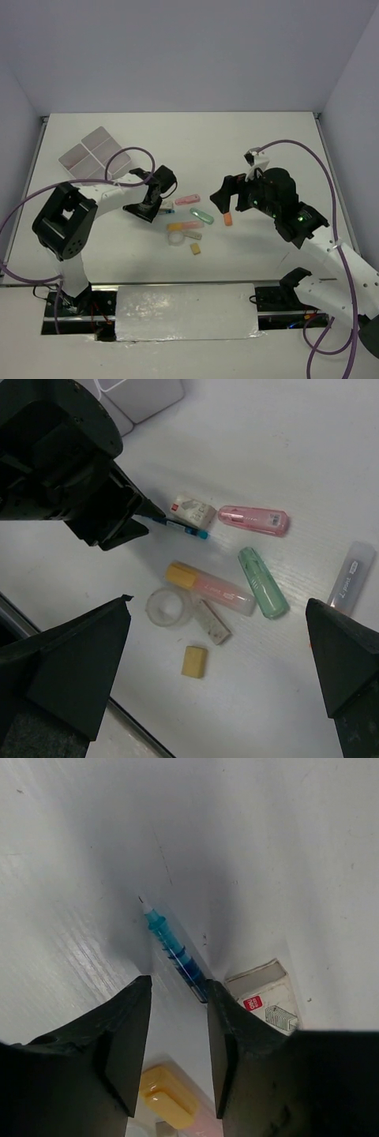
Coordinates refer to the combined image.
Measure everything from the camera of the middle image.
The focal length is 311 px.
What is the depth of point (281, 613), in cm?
33.0
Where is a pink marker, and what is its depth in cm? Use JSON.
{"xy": [253, 519], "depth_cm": 35.4}
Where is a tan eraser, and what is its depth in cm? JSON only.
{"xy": [194, 661], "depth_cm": 34.4}
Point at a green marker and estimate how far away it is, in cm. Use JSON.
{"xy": [264, 583], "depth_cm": 33.6}
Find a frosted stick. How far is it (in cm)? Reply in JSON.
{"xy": [350, 577], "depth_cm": 30.1}
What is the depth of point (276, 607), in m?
0.323
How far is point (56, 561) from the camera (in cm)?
47.4
